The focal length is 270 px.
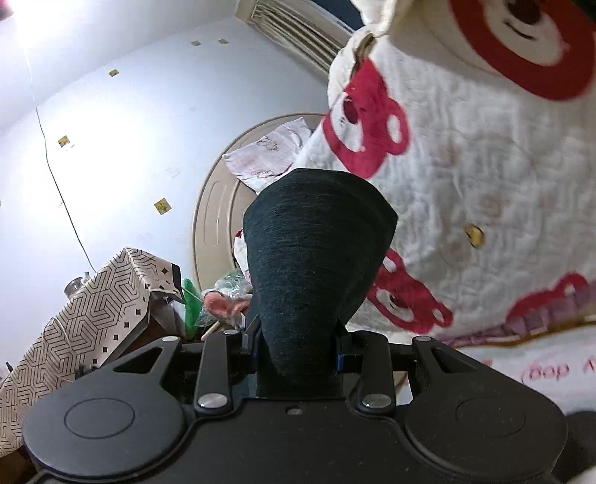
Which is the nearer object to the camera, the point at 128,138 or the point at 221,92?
the point at 128,138

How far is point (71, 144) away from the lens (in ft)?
4.000

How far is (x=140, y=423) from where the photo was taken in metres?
0.045

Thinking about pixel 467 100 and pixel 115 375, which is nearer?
pixel 115 375

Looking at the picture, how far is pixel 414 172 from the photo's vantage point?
399mm

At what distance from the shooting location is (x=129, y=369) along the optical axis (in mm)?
69

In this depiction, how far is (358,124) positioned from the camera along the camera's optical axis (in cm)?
44.4

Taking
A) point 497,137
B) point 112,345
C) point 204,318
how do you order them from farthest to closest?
point 204,318
point 112,345
point 497,137

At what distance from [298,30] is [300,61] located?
341mm

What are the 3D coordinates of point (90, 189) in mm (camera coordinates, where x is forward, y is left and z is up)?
(1235, 1152, 396)

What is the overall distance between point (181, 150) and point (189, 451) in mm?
1756

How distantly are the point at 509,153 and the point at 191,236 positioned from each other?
1394 millimetres

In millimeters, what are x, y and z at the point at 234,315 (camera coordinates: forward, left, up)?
(958, 213, -197)

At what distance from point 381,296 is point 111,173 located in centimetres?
154.3

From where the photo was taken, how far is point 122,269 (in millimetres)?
677

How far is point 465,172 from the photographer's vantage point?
33.3 centimetres

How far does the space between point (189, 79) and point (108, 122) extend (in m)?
0.700

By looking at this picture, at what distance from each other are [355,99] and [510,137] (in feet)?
0.893

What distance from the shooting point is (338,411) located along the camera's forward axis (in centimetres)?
5.7

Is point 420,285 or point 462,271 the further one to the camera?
point 420,285

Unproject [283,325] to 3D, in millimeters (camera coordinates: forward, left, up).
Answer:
(101, 4, -24)

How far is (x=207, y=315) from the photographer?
105.0 centimetres

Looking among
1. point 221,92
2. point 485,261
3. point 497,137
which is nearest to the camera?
point 497,137
